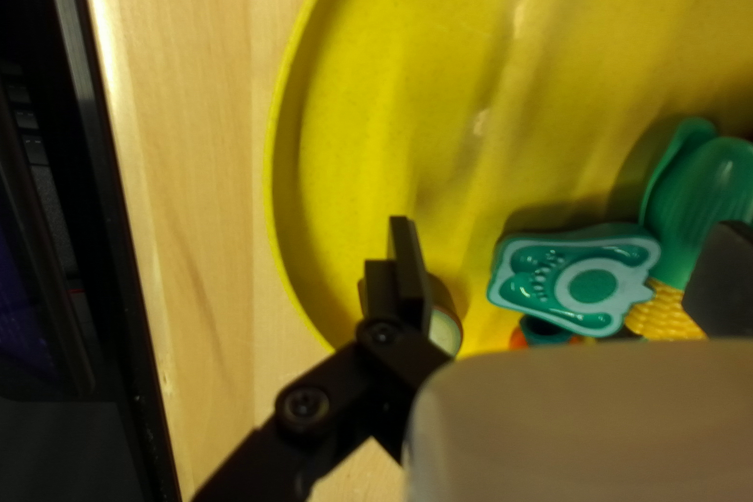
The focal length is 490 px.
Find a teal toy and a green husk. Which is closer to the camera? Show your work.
Teal toy: pixel (591, 284), depth ≈ 18.3 cm
Green husk: pixel (712, 190), depth ≈ 15.9 cm
Comparison: 15.9 < 18.3
Answer: green husk
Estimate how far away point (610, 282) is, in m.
0.181
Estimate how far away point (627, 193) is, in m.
0.188
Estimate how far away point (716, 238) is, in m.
0.136
